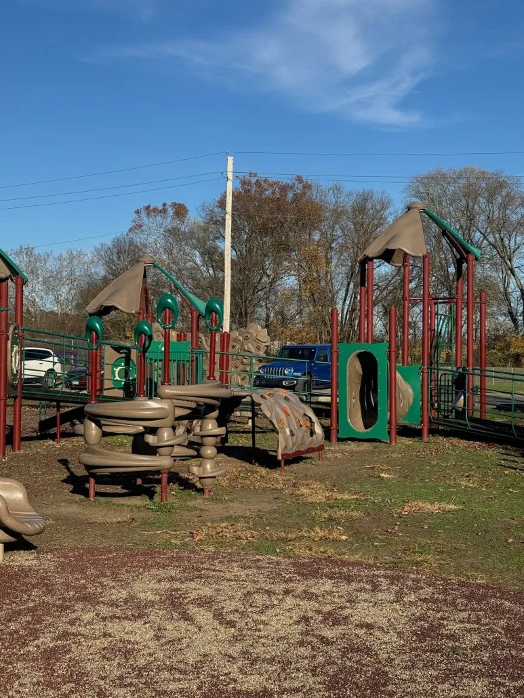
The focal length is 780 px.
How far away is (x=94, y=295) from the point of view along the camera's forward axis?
45.5m

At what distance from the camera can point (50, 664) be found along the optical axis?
3.88 m

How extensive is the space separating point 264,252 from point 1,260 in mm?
32664

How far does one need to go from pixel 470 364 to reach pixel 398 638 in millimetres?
11624

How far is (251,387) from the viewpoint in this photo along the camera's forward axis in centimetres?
1365

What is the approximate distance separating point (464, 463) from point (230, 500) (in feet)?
14.2

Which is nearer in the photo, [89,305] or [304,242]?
[89,305]

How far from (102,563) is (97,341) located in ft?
12.8

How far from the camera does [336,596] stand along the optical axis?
5.03 meters

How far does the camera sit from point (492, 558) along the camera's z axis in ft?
20.4

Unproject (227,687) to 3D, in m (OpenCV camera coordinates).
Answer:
(-0.16, 1.59, 3.64)

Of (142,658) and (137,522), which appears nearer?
(142,658)

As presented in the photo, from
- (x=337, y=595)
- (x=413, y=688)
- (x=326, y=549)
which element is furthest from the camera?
(x=326, y=549)

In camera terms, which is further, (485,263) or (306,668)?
(485,263)

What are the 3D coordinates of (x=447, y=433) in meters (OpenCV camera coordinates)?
(3.53, 1.61, 14.76)

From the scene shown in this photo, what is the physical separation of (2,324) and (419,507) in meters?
6.94

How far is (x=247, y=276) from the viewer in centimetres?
4334

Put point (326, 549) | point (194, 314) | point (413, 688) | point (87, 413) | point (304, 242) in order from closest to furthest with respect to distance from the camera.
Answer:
1. point (413, 688)
2. point (326, 549)
3. point (87, 413)
4. point (194, 314)
5. point (304, 242)

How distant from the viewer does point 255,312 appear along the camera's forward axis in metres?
43.9

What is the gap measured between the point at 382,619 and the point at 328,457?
7.48m

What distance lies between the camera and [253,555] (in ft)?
20.3

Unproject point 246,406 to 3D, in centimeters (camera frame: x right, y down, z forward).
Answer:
(-30, 110, 1473)

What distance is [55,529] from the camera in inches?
281
